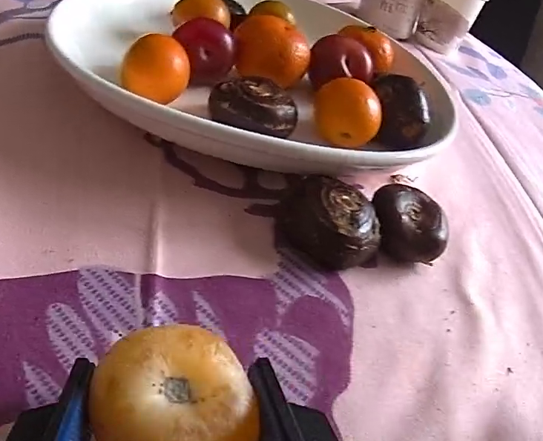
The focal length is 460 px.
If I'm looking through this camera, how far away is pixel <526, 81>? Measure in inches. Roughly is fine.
19 inches
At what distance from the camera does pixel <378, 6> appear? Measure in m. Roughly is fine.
0.44 meters
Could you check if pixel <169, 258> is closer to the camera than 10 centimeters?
No
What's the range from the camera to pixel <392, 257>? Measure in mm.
201 millimeters
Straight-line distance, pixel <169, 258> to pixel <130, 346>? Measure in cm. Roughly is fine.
7 centimeters
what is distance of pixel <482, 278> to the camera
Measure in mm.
216 millimeters
